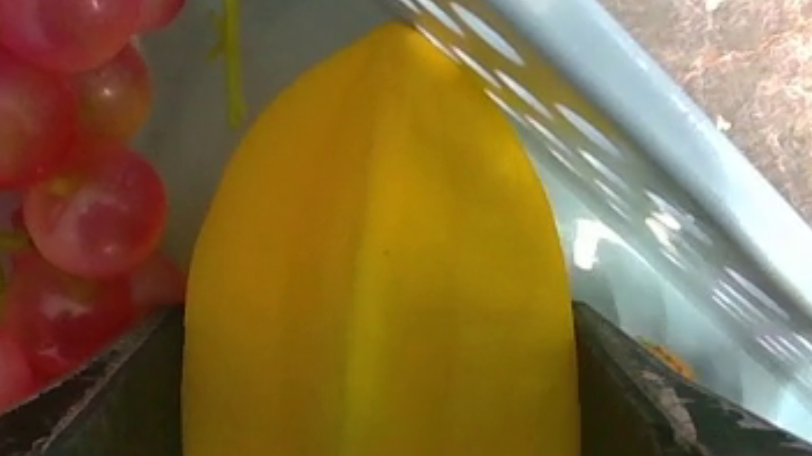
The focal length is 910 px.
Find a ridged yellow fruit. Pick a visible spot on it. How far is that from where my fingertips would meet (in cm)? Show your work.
Where the fingertips would meet: at (370, 312), depth ~ 14.9 cm
Ridged yellow fruit: at (382, 427), depth ~ 10.3 cm
Forward = object depth - fingertip depth = 10.3 - 14.9 = -4.6 cm
Right of the fingertips ~ 0.2 cm
Down from the fingertips ~ 0.7 cm
Straight-line distance = sqrt(forward**2 + right**2 + down**2) = sqrt((-4.6)**2 + 0.2**2 + 0.7**2) = 4.7 cm
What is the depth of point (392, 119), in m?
0.11
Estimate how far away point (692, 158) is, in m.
0.08
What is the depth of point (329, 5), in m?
0.14
